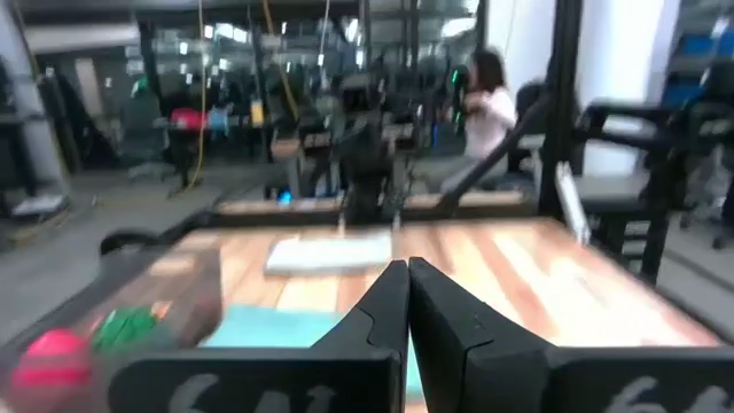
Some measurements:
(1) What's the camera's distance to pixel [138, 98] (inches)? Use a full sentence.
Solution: Relative to the camera, pixel [138, 98] sits at a depth of 167.6 in.
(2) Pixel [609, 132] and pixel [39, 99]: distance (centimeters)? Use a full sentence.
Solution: The direct distance between pixel [609, 132] and pixel [39, 99] works out to 514.9 cm.
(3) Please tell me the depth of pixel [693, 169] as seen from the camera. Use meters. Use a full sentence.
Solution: From where the picture was taken, pixel [693, 169] is about 0.728 m away.
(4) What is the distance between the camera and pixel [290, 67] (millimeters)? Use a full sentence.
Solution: The estimated depth of pixel [290, 67] from the camera is 4181 mm.
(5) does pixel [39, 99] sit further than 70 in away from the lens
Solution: Yes
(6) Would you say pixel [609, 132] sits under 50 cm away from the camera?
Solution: No
